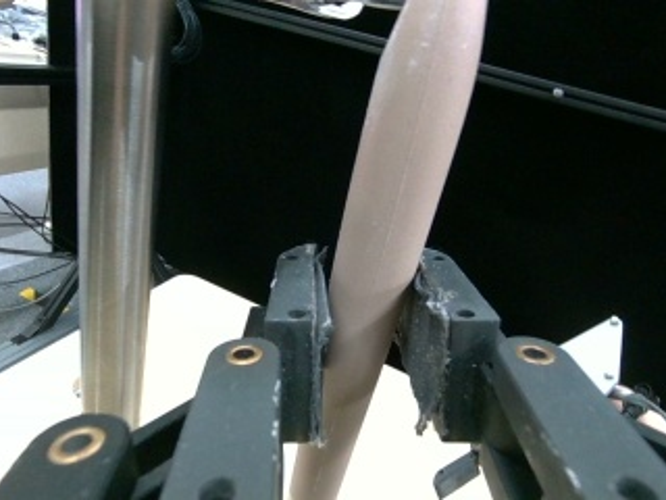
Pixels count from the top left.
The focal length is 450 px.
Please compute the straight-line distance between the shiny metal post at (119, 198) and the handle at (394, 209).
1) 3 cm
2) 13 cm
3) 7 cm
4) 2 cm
3
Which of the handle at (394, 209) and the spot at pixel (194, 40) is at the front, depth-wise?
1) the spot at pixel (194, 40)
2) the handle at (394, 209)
2
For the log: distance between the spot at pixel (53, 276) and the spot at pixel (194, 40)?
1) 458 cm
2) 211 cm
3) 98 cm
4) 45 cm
3
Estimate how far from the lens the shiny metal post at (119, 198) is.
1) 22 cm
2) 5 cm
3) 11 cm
3
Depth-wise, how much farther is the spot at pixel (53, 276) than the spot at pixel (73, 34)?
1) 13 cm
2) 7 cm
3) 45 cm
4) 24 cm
3
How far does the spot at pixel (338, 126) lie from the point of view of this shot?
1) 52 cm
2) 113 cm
2
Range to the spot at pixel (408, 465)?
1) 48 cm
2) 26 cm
1
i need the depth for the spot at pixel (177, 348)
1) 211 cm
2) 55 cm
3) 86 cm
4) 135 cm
2
